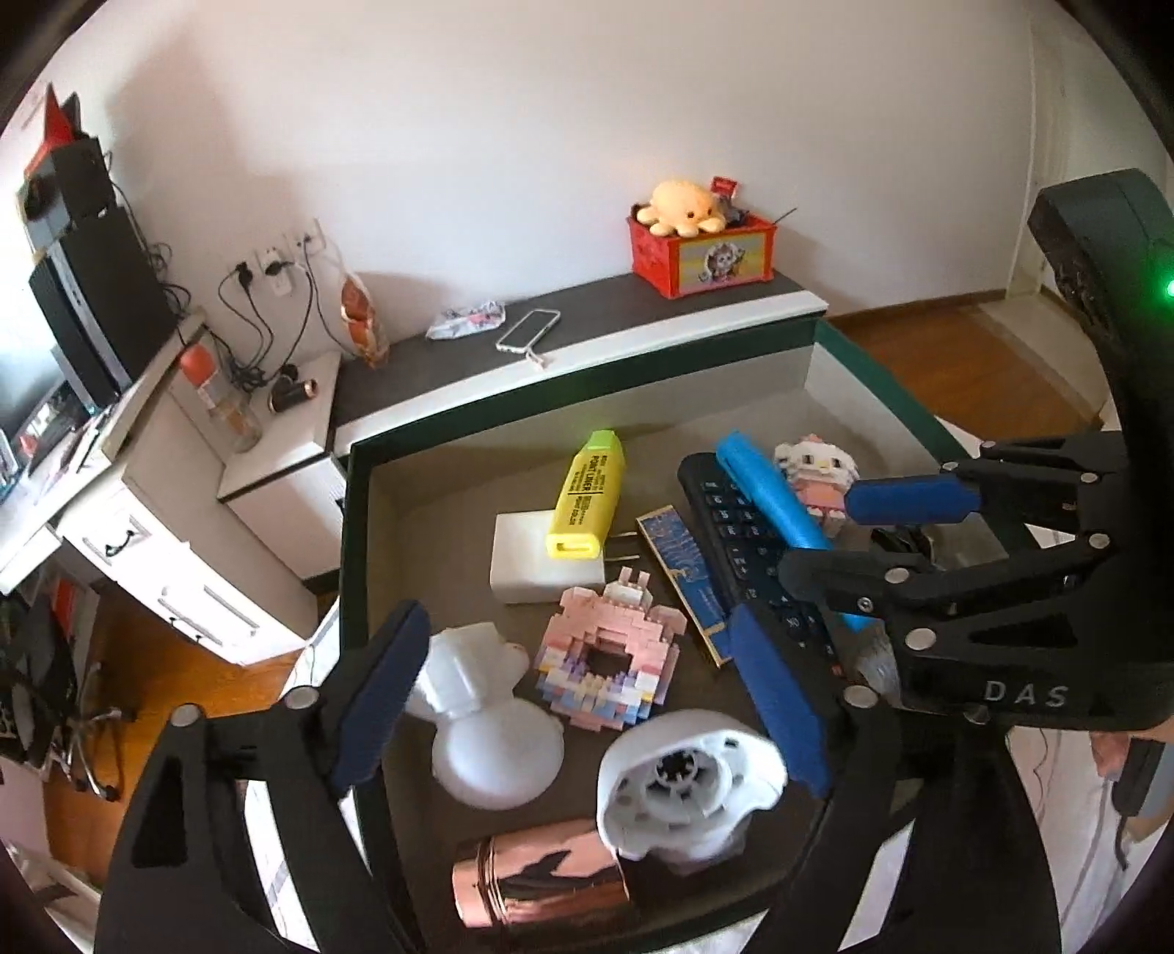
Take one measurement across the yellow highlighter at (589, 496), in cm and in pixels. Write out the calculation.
True span ≈ 2.5 cm
Edges: (562, 488), (616, 505)
Span in pixels = √((616 − 562)² + (505 − 488)²) = 57 px
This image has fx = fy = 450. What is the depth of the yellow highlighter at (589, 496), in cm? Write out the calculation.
Depth = focal length × true span ÷ span in pixels = 450 × 2.5 ÷ 57 = 19.7 cm
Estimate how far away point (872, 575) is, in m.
0.104
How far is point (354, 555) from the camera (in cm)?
17.2
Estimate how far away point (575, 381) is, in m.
0.222
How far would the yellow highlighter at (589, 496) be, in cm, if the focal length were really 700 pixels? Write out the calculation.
Depth = focal length × true span ÷ span in pixels = 700 × 2.5 ÷ 57 = 30.7 cm
